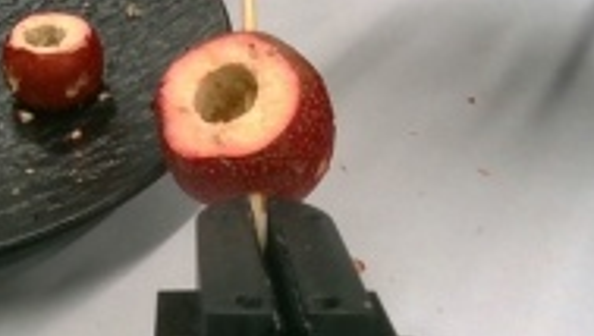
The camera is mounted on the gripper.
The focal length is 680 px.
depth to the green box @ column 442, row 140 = No green box visible.
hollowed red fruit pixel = column 246, row 114
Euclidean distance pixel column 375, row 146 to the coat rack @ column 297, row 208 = No coat rack in view.
